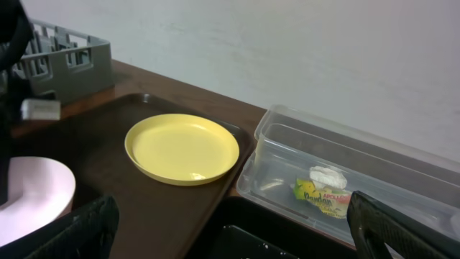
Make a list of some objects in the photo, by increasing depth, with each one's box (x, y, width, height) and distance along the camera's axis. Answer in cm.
pink bowl: [0, 157, 75, 89], 25.4 cm
brown tray: [13, 94, 241, 164], 27.6 cm
black tray: [185, 197, 172, 62], 28.5 cm
yellow green snack wrapper: [293, 178, 58, 41], 33.1 cm
crumpled white tissue: [310, 166, 37, 23], 34.9 cm
clear plastic container: [237, 105, 223, 140], 35.5 cm
yellow plate: [125, 114, 114, 72], 39.4 cm
gray plastic basket: [13, 19, 101, 85], 45.4 cm

